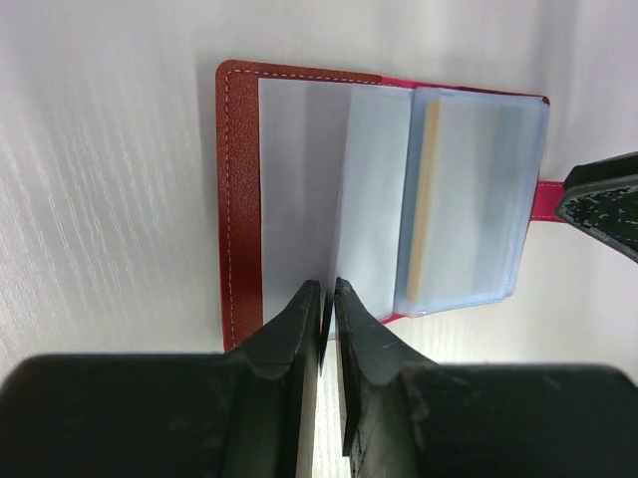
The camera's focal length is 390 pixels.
1. depth of the spot at pixel 457,359
In centimeters, please. Answer in a sentence.
Looking through the camera, the spot at pixel 457,359 is about 21.7 cm away.
2. The spot at pixel 414,174 is further than the spot at pixel 292,460 by how much? In centimeters, please. Answer in a sentence.
From the viewpoint, the spot at pixel 414,174 is farther than the spot at pixel 292,460 by approximately 8.5 cm.
3. For this image, determine the depth of the spot at pixel 221,90. In centimeters, please. Answer in a sentence.
From the viewpoint of this photo, the spot at pixel 221,90 is 12.4 cm away.
4. camera to the spot at pixel 464,136 distance pls
In centimeters, please. Answer in a sentence.
Seen from the camera, the spot at pixel 464,136 lies at a depth of 16.0 cm.
5. what is distance of the spot at pixel 602,57 to the camera
In centimeters, please. Answer in a sentence.
In camera coordinates, the spot at pixel 602,57 has a depth of 19.9 cm.
6. How far away from the viewer does the spot at pixel 379,238 sit? In centimeters, please. Answer in a sentence.
From the look of it, the spot at pixel 379,238 is 16.1 cm from the camera.
7. Please give distance of the spot at pixel 464,136 from the spot at pixel 414,174. In centimeters, please. Answer in a sentence.
Taking depth into account, the spot at pixel 464,136 and the spot at pixel 414,174 are 2.7 cm apart.
